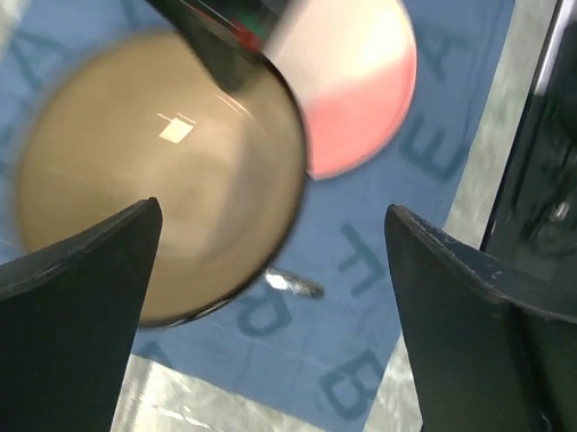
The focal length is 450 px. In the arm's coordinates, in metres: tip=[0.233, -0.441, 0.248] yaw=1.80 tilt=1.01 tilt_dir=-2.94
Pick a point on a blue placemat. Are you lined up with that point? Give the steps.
Blue placemat: pixel (309, 358)
Where the gripper would land if lowered straight down: (272, 214)
Error right in the image ≈ 0.033 m
Error up in the image ≈ -0.120 m
Image right, in the arm's axes = (cos(yaw), sin(yaw)) = (cos(1.80), sin(1.80)) = (-0.227, 0.974)
Image up, in the arm's axes = (-sin(yaw), cos(yaw)) = (-0.974, -0.227)
Move = error right × image right + error up × image up = 0.033 × (-0.227, 0.974) + (-0.120) × (-0.974, -0.227) = (0.109, 0.059) m
Target = tip + move = (0.233, -0.441) + (0.109, 0.059) = (0.342, -0.382) m
Distance to move = √(0.109² + 0.059²) = 0.124 m
Lined up (within 0.02 m)? 0.124 ≥ 0.02, so no
